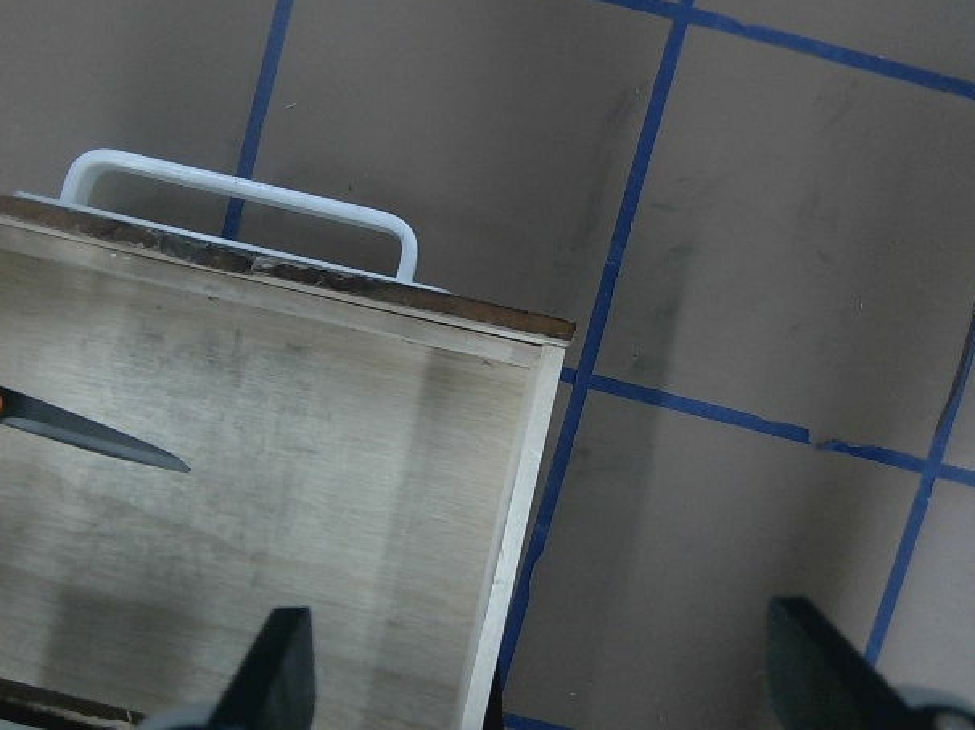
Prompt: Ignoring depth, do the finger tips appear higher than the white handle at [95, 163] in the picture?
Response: No.

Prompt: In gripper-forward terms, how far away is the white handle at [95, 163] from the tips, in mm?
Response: Around 207 mm forward.

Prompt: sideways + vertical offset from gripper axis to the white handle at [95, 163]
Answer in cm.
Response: The gripper should go 19.6 cm left and 12.6 cm up.

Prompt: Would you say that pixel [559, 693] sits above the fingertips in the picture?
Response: No.

